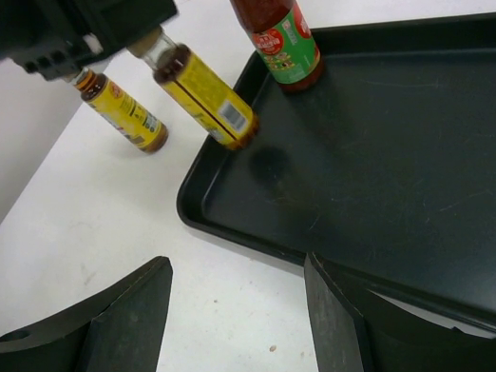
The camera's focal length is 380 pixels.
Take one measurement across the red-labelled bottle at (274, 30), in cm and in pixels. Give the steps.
Physical size ≈ 5.0 cm
Endpoints: (253, 41), (303, 17)
Size in pixels = √((303 − 253)² + (41 − 17)²) = 55 px
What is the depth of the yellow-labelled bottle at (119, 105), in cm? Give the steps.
Physical size ≈ 3.7 cm
Endpoints: (107, 120), (128, 95)
Size in pixels = √((128 − 107)² + (120 − 95)²) = 33 px
Distance = focal length × physical size / size in pixels = 380 × 3.7 / 33 = 42.6 cm
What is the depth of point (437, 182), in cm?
27.8
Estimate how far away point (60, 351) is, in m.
0.065
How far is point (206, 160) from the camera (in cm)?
39.2
